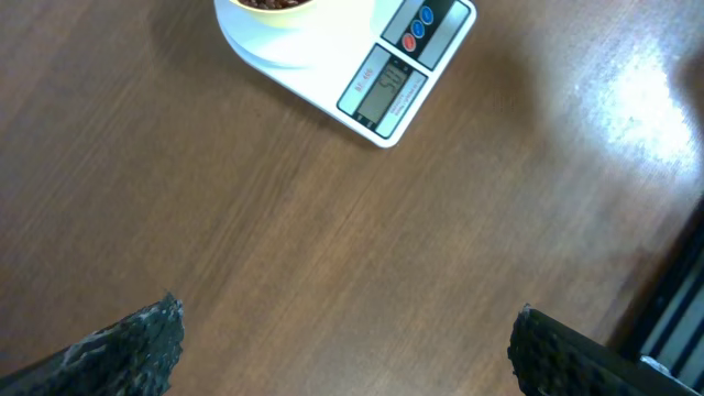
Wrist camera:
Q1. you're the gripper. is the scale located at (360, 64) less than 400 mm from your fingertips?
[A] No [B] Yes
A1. [B] Yes

